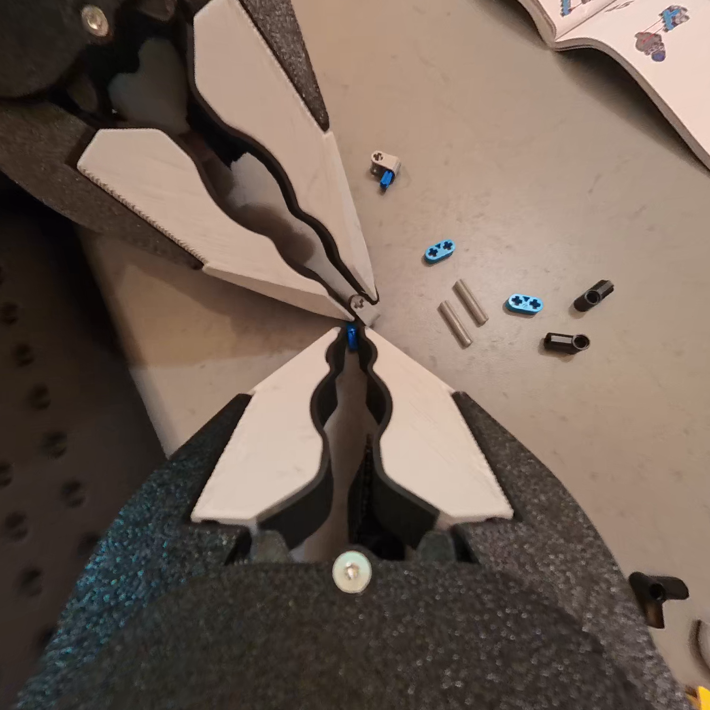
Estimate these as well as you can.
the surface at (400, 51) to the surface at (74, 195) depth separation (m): 0.102
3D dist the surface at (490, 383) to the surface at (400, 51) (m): 0.201
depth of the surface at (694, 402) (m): 0.139
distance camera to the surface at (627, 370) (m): 0.144
